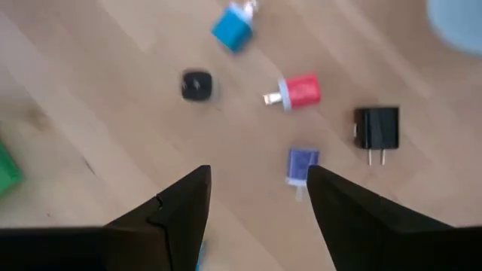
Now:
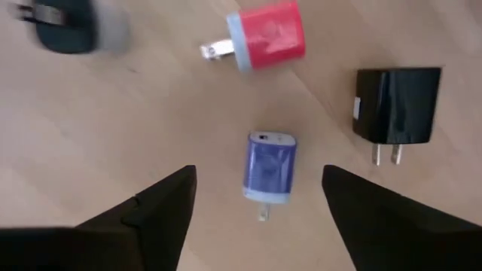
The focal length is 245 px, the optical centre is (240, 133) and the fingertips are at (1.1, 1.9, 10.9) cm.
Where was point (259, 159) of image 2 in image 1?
[296, 160]
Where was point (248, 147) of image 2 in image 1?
[289, 153]
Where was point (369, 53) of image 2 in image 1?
[359, 98]
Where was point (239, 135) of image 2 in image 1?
[284, 147]
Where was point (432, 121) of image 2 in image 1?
[398, 135]
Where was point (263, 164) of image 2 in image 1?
[299, 163]
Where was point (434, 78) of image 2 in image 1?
[395, 113]
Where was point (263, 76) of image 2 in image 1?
[298, 113]
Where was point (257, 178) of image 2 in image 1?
[295, 171]
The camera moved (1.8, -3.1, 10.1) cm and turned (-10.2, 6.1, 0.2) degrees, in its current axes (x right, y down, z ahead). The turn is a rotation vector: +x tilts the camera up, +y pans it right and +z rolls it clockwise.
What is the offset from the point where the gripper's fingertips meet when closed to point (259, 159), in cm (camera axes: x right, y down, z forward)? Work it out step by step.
In image 1: (296, 160)
Lens distortion: small
Without the rotation = (296, 160) rotated by (10.2, -6.1, -0.2) degrees = (269, 116)
Disparity in y = 116 − 159 = -43 px
Pixels from centre = 116 − 133 = -17 px
Depth = (focal length × move down − pixels from centre × move ahead) ÷ disparity = (245 × (-3.1) − (-17) × 10.1) ÷ (-43) = (-759.5 − (-171.7)) ÷ (-43) = -587.8 ÷ (-43) = 13.7 cm
Right of the camera = (x − centre x) × depth ÷ focal length = (259 − 240) × 13.7 ÷ 245 = 1.1 cm
Down from the camera = (y − centre y) × depth ÷ focal length = (159 − 133) × 13.7 ÷ 245 = 1.5 cm
From the fingertips = (right, down, depth) − fingertips = (1.1, 1.5, 13.7) − (1.1, 1.9, 10.9) = (0.0, -0.4, 2.8) cm
Would closing now pinch that exact spot? no
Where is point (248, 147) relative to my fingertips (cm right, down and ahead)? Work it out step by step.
In image 1: (289, 153)
Lens distortion: small
Without the rotation = (289, 153) rotated by (10.2, -6.1, -0.2) degrees = (262, 109)
Disparity in y = 109 − 147 = -38 px
Pixels from centre = 109 − 133 = -24 px
Depth = (focal length × move down − pixels from centre × move ahead) ÷ disparity = (245 × (-3.1) − (-24) × 10.1) ÷ (-38) = (-759.5 − (-242.4)) ÷ (-38) = -517.1 ÷ (-38) = 13.6 cm
Right of the camera = (x − centre x) × depth ÷ focal length = (248 − 240) × 13.6 ÷ 245 = 0.4 cm
Down from the camera = (y − centre y) × depth ÷ focal length = (147 − 133) × 13.6 ÷ 245 = 0.8 cm
From the fingertips = (right, down, depth) − fingertips = (0.4, 0.8, 13.6) − (1.1, 1.9, 10.9) = (-0.7, -1.1, 2.7) cm
Would closing now pinch that exact spot? no
